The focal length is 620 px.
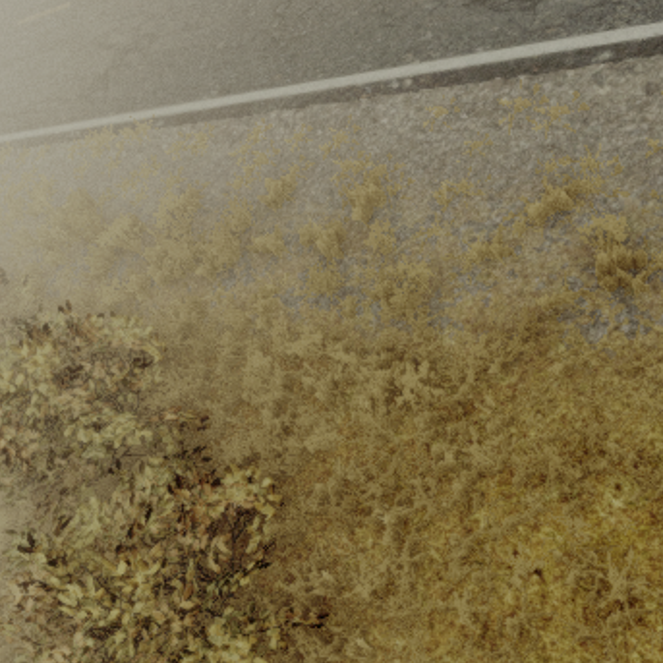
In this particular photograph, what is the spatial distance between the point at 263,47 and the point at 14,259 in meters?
6.26

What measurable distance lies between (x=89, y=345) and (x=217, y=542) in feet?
12.9

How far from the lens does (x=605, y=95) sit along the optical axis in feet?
25.3

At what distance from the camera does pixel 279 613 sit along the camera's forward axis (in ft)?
19.7

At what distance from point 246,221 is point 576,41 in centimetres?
463

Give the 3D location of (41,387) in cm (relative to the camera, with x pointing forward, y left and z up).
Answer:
(654, 318, -63)

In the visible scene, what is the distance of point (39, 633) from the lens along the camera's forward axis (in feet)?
17.3

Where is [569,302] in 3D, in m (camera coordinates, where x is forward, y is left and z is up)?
(6.66, -2.41, 0.23)

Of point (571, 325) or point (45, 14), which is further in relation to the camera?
point (45, 14)

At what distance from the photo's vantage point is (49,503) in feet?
22.0

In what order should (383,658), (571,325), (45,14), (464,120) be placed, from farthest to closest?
(45,14) → (464,120) → (571,325) → (383,658)

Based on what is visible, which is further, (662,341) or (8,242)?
(8,242)

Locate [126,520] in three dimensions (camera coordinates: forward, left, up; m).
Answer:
(5.33, 1.88, -1.74)

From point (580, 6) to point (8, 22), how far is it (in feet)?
49.8

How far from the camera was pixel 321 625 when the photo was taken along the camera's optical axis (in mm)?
5830

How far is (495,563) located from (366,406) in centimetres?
213

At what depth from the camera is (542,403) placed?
21.2 ft

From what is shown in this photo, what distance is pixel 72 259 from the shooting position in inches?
448

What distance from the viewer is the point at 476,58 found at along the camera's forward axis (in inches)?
343

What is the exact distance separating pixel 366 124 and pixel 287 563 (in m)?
6.14

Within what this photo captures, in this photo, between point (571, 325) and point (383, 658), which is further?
point (571, 325)

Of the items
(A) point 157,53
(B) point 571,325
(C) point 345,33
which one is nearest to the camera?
(B) point 571,325

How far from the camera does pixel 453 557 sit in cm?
577
